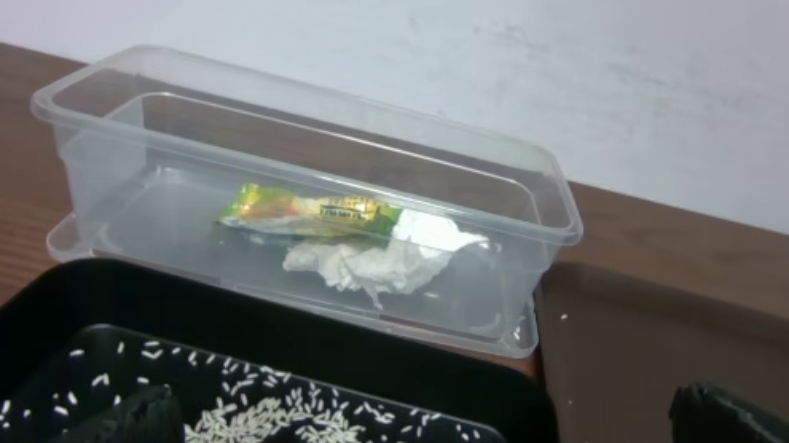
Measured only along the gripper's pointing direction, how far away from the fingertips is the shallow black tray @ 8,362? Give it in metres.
0.117 metres

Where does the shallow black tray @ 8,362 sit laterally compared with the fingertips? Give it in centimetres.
Left by 19.5 centimetres

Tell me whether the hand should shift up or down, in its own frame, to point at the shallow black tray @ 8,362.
Down

